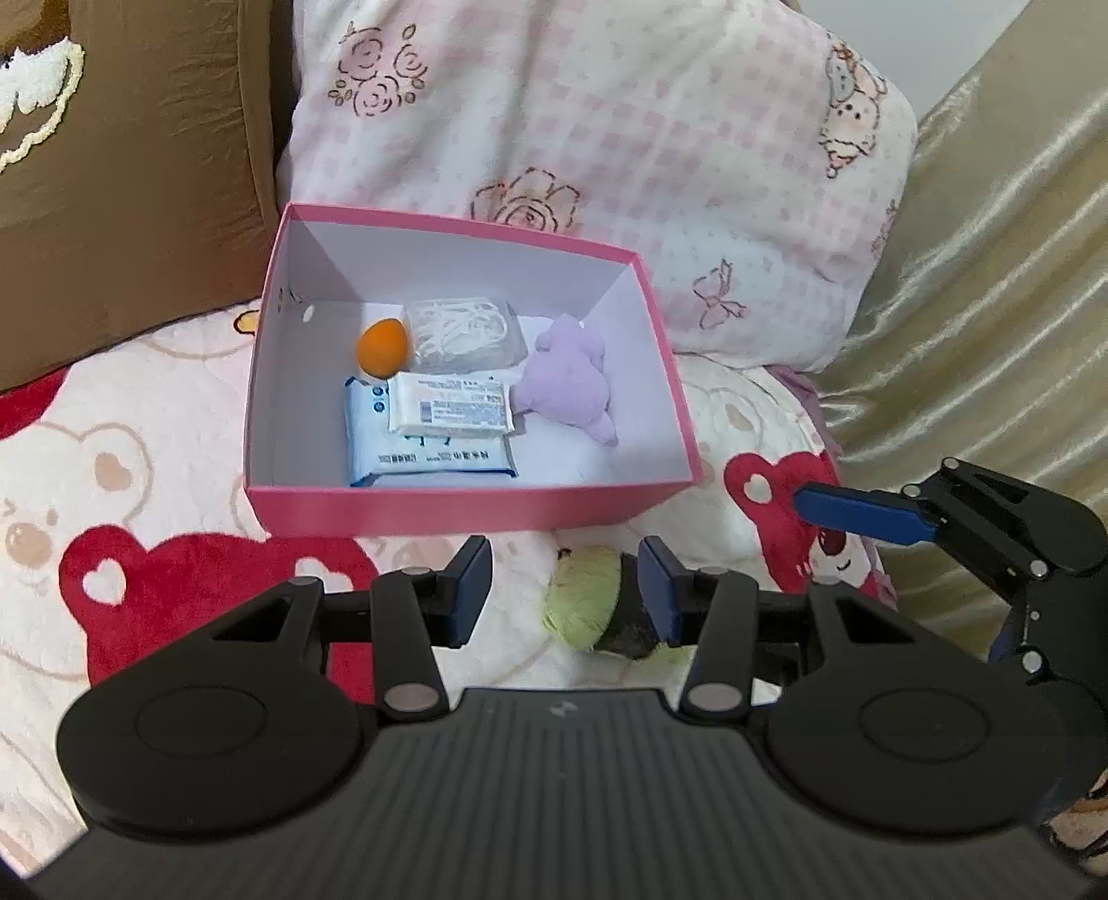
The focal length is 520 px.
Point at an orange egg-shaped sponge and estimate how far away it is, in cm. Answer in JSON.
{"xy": [383, 347], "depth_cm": 36.7}
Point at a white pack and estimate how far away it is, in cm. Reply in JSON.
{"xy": [451, 411], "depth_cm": 35.6}
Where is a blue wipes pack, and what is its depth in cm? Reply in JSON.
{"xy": [430, 460], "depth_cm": 35.8}
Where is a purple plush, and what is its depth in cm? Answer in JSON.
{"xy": [568, 387], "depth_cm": 42.0}
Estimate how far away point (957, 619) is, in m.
0.646
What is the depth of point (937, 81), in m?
0.512
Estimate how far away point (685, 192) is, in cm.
41.3
